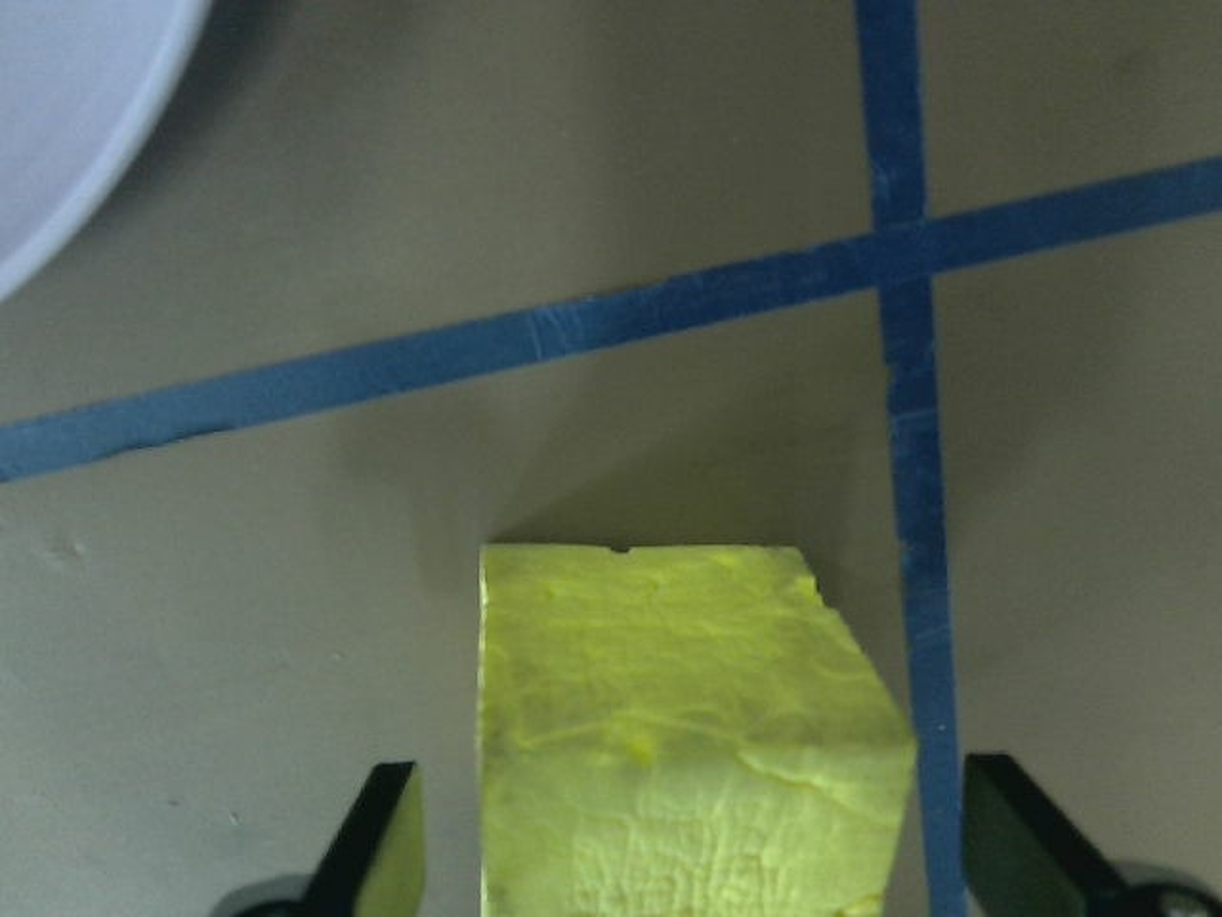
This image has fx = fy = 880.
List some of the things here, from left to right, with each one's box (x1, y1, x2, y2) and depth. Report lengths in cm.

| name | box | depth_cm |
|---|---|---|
| white bowl | [0, 0, 210, 300] | 12.0 |
| yellow-green block | [479, 544, 915, 917] | 12.1 |

